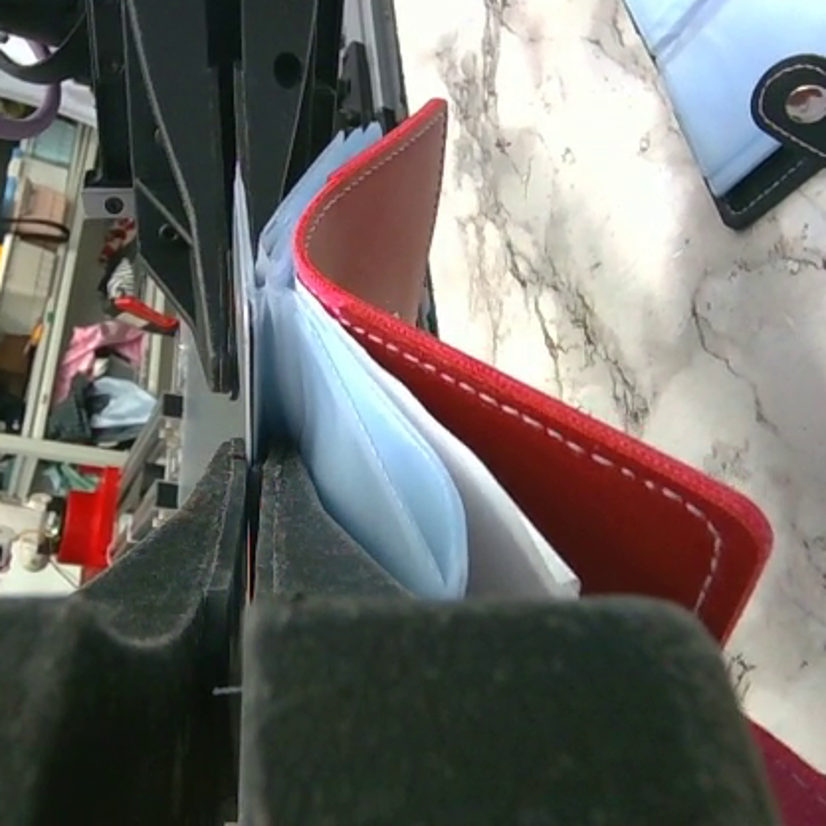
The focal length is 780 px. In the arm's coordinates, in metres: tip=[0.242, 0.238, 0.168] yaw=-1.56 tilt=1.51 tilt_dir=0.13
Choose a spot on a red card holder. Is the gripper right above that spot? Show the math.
Red card holder: at (640, 523)
Where the gripper would land: (818, 553)
Offset right in the image ≈ 0.071 m (measured in the arm's xy plane; from this camera angle, the point appears left of the landing spot)
Offset up in the image ≈ -0.036 m (measured in the arm's xy plane; from this camera angle, the point appears above the landing spot)
Image right, in the arm's axes = (cos(yaw), sin(yaw)) = (cos(-1.56), sin(-1.56)) = (0.011, -1.000)
Image up, in the arm's axes = (-sin(yaw), cos(yaw)) = (1.000, 0.011)
Move = offset right · image right + offset up · image up = 0.071 · (0.011, -1.000) + (-0.036) · (1.000, 0.011) = (-0.035, -0.071) m
Goal = tip + move = (0.242, 0.238) + (-0.035, -0.071) = (0.207, 0.167) m
Length of the move = √((-0.035)² + (-0.071)²) = 0.079 m
Lined up (within 0.02 m)? 0.079 ≥ 0.02, so no
